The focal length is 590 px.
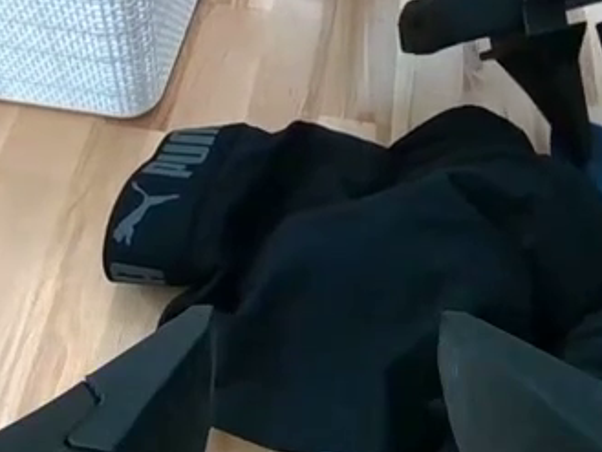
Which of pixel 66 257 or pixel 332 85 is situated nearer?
pixel 66 257

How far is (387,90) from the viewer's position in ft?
1.280

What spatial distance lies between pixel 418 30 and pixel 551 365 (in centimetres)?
24.4

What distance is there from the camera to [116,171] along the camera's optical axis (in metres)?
0.338

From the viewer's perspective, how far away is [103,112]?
1.146ft

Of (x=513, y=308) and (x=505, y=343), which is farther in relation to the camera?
(x=513, y=308)

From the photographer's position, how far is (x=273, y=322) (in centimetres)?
23.3

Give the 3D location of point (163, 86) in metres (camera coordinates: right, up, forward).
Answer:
(-0.085, 0.086, 0.364)

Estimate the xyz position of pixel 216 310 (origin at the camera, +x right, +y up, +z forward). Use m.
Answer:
(-0.037, -0.037, 0.260)

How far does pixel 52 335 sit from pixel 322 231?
145mm

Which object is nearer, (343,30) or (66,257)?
(66,257)

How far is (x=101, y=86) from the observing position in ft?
1.084

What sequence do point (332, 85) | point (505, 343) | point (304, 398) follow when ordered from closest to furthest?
point (505, 343) < point (304, 398) < point (332, 85)

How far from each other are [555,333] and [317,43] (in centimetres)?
25.3

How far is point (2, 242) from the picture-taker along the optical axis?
0.308 metres

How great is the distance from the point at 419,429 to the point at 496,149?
0.542 ft

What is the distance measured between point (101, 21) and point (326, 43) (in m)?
0.168

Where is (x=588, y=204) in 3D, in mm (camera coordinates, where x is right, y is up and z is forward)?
(127, 10, 267)

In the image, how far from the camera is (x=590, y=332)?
241mm

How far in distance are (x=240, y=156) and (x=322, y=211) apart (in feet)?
0.213

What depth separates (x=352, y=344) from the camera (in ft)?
0.713

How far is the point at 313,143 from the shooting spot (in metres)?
0.319

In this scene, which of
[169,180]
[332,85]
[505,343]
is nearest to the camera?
[505,343]
